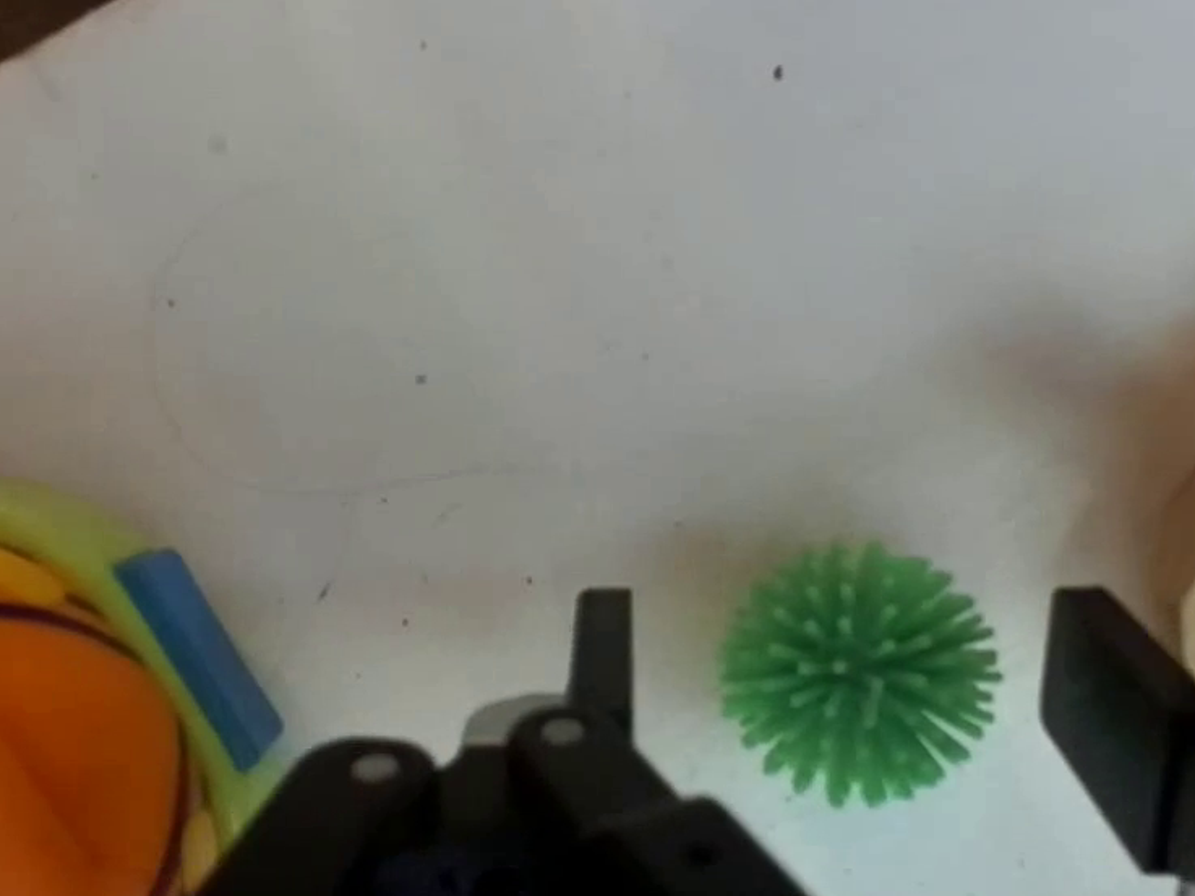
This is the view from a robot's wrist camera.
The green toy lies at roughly 6 inches from the camera.
